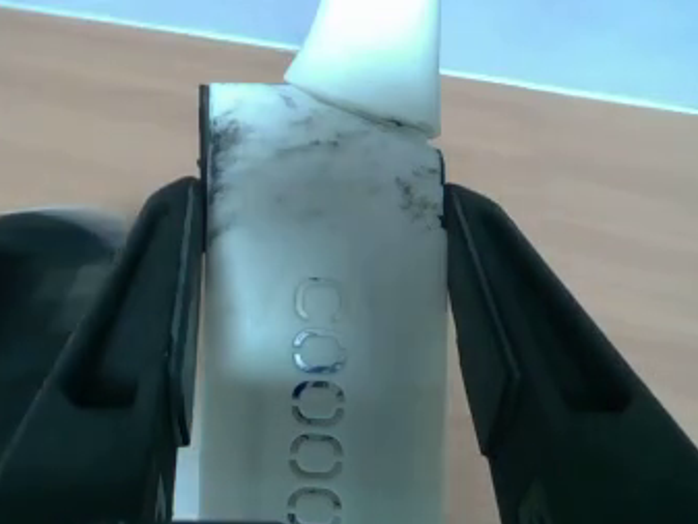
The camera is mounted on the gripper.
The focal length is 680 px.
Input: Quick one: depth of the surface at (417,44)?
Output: Approx. 0.139 metres
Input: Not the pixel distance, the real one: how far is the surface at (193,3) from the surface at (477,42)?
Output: Approx. 0.289 metres
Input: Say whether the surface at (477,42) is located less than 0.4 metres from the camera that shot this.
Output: Nope
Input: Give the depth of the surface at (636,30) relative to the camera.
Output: Approx. 0.558 metres
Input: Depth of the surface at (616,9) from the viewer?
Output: Approx. 0.548 metres
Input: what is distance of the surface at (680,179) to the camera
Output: Approx. 0.584 metres
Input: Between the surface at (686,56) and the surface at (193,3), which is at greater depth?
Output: The surface at (193,3)
